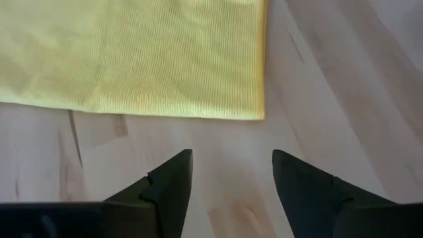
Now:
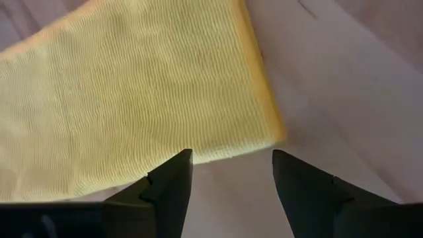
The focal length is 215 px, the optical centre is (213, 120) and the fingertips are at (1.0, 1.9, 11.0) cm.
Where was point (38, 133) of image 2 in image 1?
[68, 50]
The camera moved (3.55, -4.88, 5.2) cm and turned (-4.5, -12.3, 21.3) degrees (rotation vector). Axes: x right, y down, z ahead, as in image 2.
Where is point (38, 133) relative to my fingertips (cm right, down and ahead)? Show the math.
In image 1: (68, 50)
Lens distortion: small
Corrected for the turn = (68, 50) rotated by (4.5, 12.3, -21.3) degrees = (109, 85)
Shift in x = 109 − 38 = 71 px
Pixels from centre = 109 − 213 = -104 px
Depth = (focal length × move right − pixels from centre × move ahead) ÷ shift = (215 × 3.55 − (-104) × 5.2) ÷ 71 = (763.25 − (-540.8)) ÷ 71 = 1304.05 ÷ 71 = 18.4 cm
Right of the camera ≈ -15.2 cm
Down from the camera ≈ 1.1 cm
From the fingertips = (right, down, depth) − fingertips = (-15.2, 1.1, 18.4) − (1.0, 1.9, 11.0) = (-16.2, -0.8, 7.4) cm
Between the fingers? no
